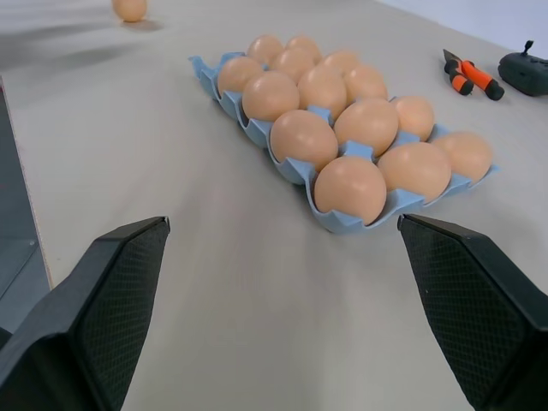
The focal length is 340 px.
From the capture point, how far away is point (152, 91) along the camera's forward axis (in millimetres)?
313

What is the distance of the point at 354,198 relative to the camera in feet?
0.595

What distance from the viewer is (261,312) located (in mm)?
161

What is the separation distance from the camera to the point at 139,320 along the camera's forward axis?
7.9cm

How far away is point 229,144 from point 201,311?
145 mm

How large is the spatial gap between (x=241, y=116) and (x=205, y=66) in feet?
0.292

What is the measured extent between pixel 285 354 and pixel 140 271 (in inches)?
3.64

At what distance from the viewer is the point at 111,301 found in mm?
65

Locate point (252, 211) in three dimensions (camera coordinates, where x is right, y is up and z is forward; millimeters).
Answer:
(-11, -5, 213)

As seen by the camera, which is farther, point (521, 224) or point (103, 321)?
point (521, 224)

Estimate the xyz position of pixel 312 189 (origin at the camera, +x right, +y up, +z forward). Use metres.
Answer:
(0.025, 0.008, 0.201)

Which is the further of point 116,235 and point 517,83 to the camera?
point 517,83

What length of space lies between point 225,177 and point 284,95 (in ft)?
0.230

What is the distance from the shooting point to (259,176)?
0.240 meters

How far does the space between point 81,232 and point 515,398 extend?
0.634ft

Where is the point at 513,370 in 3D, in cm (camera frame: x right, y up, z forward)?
(4.3, -2.9, 5.8)

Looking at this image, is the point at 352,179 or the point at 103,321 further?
the point at 352,179

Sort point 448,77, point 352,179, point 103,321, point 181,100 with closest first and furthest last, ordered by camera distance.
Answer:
point 103,321
point 352,179
point 181,100
point 448,77

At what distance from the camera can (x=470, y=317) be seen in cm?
6.9

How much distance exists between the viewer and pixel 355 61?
0.312 meters

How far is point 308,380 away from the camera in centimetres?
14.1

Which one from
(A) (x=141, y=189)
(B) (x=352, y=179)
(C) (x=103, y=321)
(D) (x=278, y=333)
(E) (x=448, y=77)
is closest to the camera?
(C) (x=103, y=321)

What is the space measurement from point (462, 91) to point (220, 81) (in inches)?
12.03
